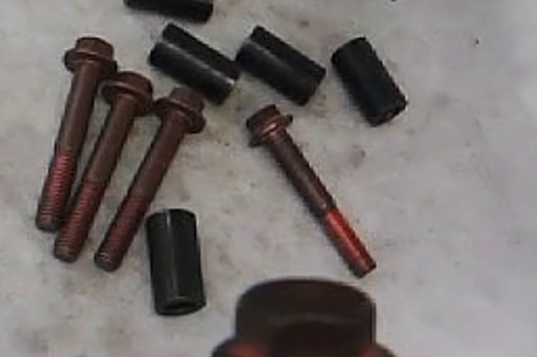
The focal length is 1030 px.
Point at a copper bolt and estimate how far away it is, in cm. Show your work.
Position in the image: (92, 63)
Edge pixels: (35, 214), (98, 39)
Size in the image = sqrt((98 - 35)^2 + (214 - 39)^2) = 186 px
True size: about 6.9 cm
Depth = focal length * true size / size in the image = 1030 * 6.9 / 186 = 38.2 cm
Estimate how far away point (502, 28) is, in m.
0.48
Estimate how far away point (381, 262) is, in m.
0.40
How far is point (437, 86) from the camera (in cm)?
44.6
